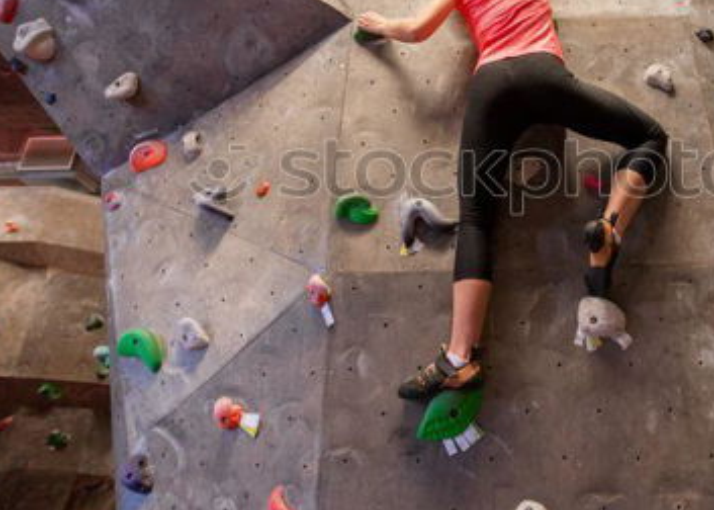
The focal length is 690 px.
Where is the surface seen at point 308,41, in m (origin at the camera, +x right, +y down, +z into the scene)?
(-0.23, -1.05, 3.40)

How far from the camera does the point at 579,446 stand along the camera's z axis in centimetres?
252

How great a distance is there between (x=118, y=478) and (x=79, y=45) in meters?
2.12

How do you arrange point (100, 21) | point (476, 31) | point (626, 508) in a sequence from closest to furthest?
point (626, 508) → point (476, 31) → point (100, 21)

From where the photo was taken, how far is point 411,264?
282cm

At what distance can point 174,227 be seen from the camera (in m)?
3.43

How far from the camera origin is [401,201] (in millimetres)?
2886

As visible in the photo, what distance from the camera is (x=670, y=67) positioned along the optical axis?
2865mm

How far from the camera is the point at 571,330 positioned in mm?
2622

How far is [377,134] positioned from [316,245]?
56cm

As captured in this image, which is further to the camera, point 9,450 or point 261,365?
point 9,450

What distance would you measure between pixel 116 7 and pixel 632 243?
2.76m

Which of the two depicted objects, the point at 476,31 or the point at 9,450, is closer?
the point at 476,31

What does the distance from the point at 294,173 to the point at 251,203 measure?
236 mm

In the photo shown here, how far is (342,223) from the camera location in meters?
2.96

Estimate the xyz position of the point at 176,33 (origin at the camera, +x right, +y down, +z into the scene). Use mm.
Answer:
(-869, -1109, 3559)

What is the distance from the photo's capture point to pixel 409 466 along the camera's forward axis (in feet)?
8.67

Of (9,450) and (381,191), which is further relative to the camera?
(9,450)

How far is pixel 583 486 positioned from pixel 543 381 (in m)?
0.39

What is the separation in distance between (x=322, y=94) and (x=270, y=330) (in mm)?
1096

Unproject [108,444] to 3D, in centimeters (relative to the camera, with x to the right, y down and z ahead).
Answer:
(-222, 171, 726)

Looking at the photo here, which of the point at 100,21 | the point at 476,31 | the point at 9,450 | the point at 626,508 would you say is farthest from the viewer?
the point at 9,450

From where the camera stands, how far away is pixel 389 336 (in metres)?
2.77
